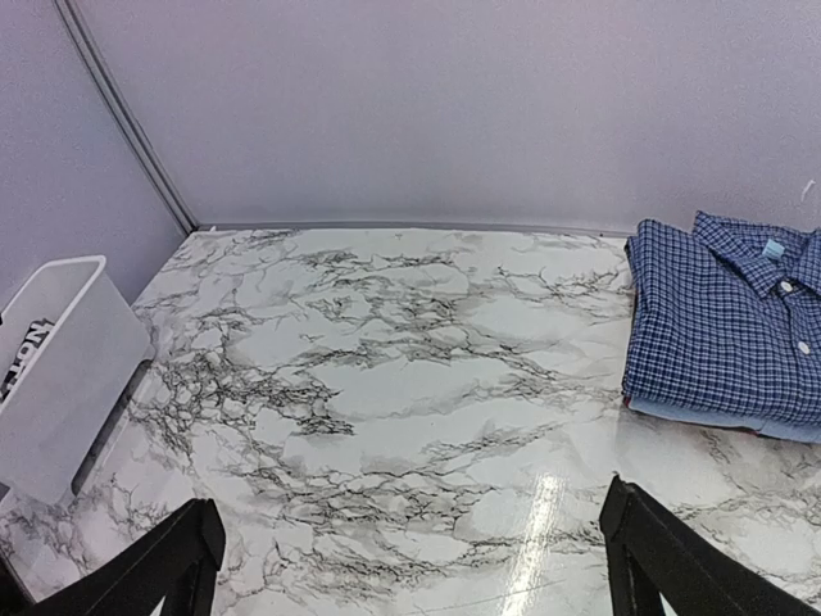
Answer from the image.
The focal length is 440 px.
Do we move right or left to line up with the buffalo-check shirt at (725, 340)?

Right

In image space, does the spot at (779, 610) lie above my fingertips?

No

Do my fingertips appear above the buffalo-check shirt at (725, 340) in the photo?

No

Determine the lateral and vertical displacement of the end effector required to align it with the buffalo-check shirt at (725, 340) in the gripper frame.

Right: 10.1 in, down: 2.4 in

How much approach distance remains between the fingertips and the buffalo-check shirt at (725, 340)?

~7.0 in

